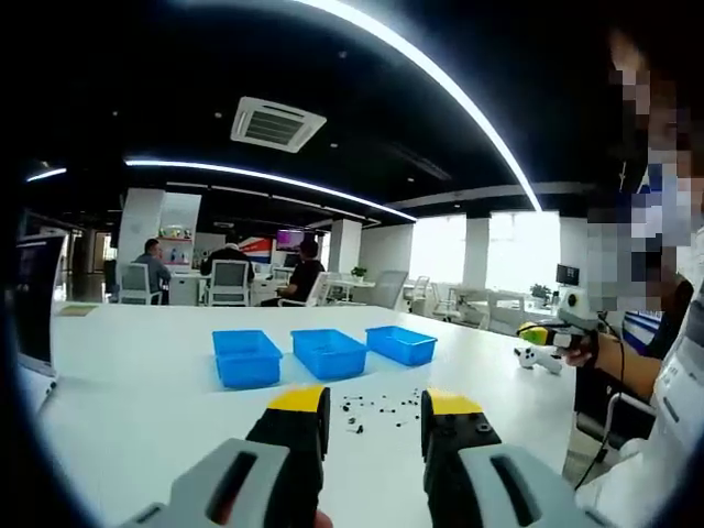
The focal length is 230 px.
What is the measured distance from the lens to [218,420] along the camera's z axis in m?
0.219

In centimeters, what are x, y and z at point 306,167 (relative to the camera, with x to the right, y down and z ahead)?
(-98.4, -179.4, 321.6)

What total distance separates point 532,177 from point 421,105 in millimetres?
2142

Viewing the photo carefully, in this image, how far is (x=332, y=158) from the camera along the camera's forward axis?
9.755 ft

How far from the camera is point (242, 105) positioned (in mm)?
1430

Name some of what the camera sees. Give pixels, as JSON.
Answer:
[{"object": "screen", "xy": [33, 303]}, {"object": "white table", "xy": [132, 384]}]

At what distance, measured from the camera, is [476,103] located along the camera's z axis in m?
1.437

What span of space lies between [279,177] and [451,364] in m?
3.689

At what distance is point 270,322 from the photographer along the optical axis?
2.597ft

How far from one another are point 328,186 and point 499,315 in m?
3.438

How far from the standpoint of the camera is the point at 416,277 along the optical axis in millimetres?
4863

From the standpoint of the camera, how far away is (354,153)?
9.222 ft

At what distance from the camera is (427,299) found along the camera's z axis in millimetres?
4406

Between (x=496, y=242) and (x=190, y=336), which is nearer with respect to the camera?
(x=190, y=336)

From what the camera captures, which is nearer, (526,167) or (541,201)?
(526,167)

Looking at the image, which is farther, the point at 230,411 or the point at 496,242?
the point at 496,242

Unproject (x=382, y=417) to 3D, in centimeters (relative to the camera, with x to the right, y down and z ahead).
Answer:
(1.9, 19.7, 30.1)

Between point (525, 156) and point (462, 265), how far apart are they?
2.468 m
